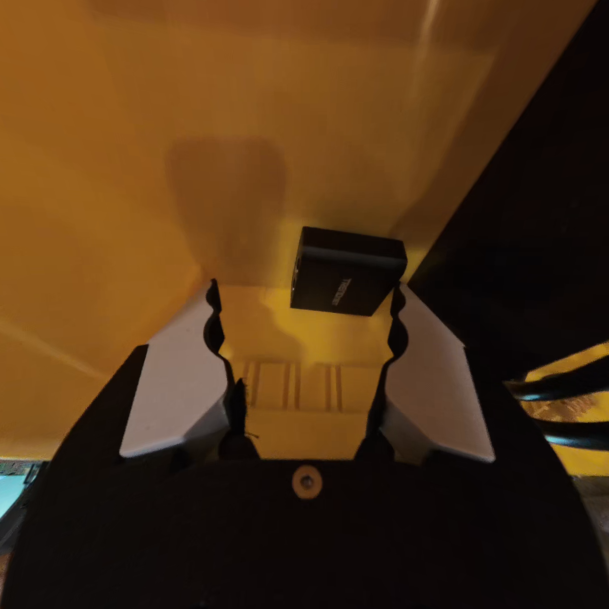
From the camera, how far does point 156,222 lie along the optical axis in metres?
0.110

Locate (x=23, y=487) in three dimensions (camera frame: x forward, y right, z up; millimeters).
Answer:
(2067, -2269, -1484)

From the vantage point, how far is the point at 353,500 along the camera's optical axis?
1.84 inches

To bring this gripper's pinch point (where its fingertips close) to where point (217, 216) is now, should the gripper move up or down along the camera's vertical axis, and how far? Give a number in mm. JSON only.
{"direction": "up", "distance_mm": 26}

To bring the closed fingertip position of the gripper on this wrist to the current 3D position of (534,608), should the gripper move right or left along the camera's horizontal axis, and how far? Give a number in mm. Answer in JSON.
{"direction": "right", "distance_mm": 33}

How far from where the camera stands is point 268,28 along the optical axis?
0.072 m

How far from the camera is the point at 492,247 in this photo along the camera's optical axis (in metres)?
0.095

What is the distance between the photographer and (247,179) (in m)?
0.109

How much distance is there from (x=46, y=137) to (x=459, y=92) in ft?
0.393

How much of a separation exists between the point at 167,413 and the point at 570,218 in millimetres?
118

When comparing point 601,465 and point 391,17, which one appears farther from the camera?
point 601,465

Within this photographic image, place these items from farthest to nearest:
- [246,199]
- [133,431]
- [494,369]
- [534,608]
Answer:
[246,199] → [494,369] → [133,431] → [534,608]

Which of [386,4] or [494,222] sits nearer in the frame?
[386,4]

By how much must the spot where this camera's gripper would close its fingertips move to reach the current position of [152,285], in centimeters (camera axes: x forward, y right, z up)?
(-4.3, -6.4, -0.9)

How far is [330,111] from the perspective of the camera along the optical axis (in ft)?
0.290

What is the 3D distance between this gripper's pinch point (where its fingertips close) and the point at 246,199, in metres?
0.053

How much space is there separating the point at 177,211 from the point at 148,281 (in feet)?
0.124

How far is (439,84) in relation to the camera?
8.1cm

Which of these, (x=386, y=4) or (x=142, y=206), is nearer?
(x=386, y=4)

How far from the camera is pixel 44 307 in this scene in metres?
0.066

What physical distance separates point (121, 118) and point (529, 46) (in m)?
0.129

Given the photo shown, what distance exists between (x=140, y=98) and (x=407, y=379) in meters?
0.124

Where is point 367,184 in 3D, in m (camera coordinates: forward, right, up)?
(0.109, 0.027, 0.051)

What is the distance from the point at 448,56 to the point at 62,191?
4.56 inches

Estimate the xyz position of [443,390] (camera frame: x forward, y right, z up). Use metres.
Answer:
(0.071, 0.039, -0.024)

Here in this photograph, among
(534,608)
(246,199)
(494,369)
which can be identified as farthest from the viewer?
(246,199)

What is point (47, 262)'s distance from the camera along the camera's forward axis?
0.065 meters
